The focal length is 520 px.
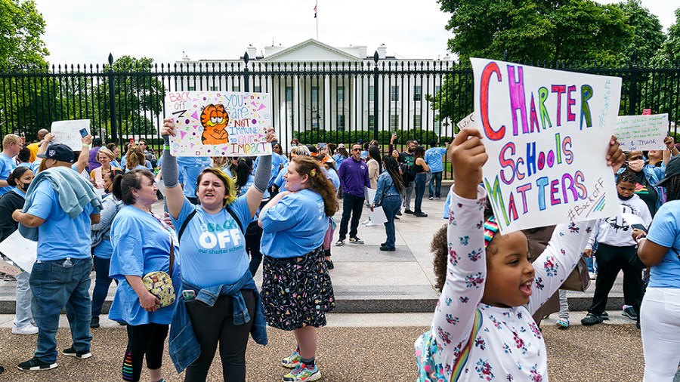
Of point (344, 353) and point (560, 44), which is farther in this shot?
point (560, 44)

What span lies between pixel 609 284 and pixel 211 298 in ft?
14.0

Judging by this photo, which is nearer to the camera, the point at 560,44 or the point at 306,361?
the point at 306,361

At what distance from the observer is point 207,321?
10.7ft

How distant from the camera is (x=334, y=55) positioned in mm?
49969

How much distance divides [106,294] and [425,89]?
2025 inches

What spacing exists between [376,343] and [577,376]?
1.77 m

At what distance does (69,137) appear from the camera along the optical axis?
6.24 meters

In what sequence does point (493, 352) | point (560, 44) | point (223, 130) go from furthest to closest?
1. point (560, 44)
2. point (223, 130)
3. point (493, 352)

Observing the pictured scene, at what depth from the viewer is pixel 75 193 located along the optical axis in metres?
4.51

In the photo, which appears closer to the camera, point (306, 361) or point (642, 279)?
point (306, 361)

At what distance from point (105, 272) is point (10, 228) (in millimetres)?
1142

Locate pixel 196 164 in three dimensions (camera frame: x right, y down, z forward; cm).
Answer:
(-198, -36, 710)

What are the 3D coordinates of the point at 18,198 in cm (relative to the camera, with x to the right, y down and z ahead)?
(-332, 7, 534)

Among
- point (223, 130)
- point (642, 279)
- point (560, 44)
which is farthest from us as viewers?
point (560, 44)

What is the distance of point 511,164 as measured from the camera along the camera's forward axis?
177 cm

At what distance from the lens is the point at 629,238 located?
5266 millimetres

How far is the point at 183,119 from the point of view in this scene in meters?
3.84

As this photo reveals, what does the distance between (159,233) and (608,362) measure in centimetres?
396

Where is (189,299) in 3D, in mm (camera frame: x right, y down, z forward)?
(-952, 685, 3262)

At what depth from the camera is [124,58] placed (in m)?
47.1

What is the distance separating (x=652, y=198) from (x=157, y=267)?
6205 millimetres

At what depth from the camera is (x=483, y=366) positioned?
1846 millimetres
